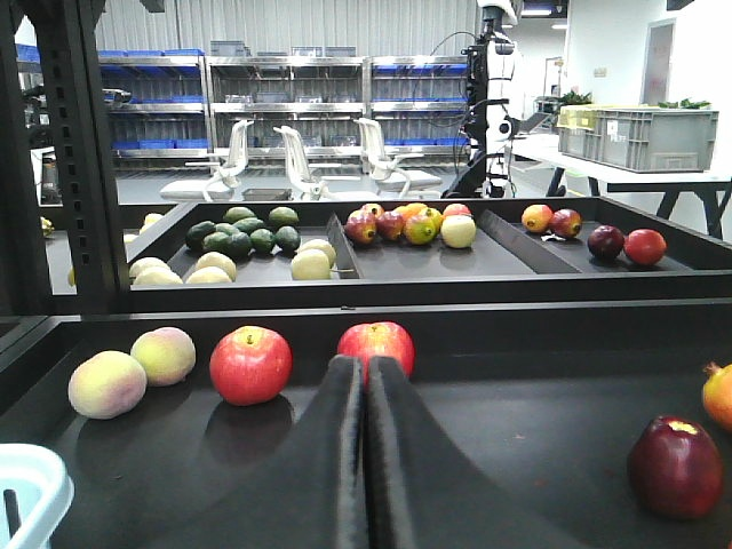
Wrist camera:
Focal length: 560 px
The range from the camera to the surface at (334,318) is 79.1 cm.
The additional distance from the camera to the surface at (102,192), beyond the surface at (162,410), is 11.2 cm.
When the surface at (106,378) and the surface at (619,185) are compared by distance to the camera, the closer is the surface at (106,378).
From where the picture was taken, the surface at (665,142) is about 205.4 cm away.
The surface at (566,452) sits 59.8 cm from the camera.
